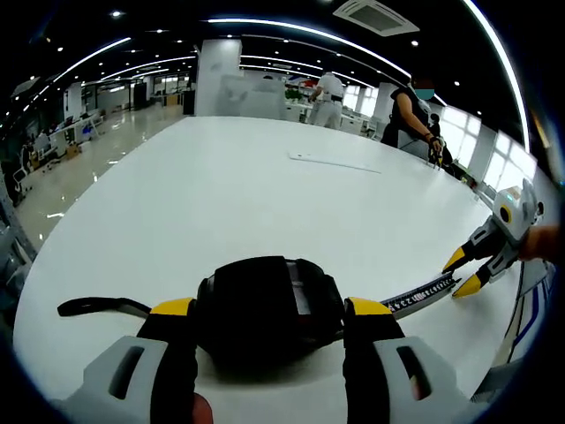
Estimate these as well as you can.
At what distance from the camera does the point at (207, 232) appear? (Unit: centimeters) About 20.9 centimeters.
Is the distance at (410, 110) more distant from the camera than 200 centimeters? No.
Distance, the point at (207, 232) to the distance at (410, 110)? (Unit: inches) About 61.4 inches, straight-line.
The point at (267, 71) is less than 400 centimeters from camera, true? No.
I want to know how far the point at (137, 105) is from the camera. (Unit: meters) It's 3.522 meters away.
